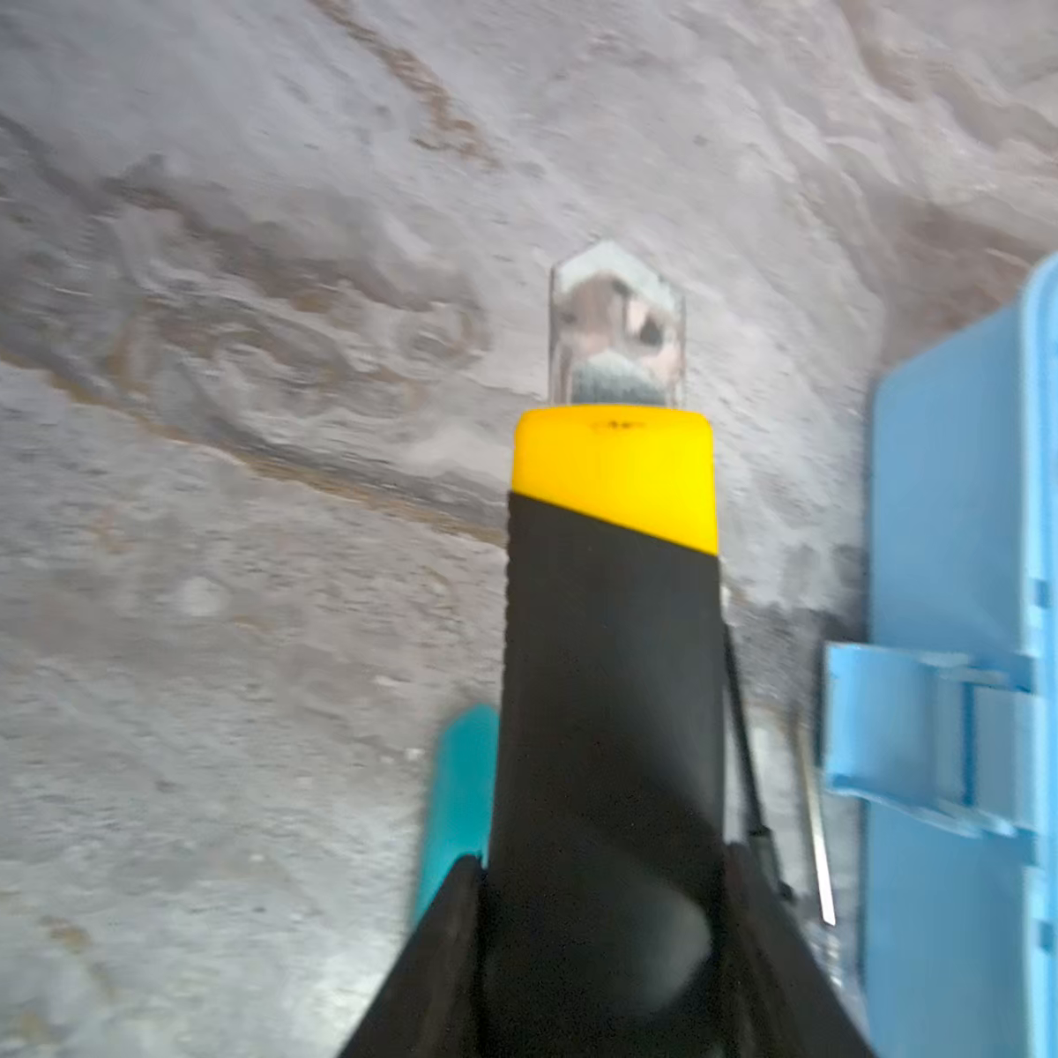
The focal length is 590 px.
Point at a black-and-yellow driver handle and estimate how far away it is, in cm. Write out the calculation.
Pixel: (599, 942)
Opposite edges: (500, 728), (724, 731)
Apparent size = √((724 − 500)² + (731 − 728)²) = 224 px
Real size ≈ 3.0 cm
Distance from the camera = focal length × real size / apparent size = 590 × 3.0 / 224 = 7.9 cm
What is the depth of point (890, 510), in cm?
21.4
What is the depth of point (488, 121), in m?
0.196
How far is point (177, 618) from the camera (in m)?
0.159
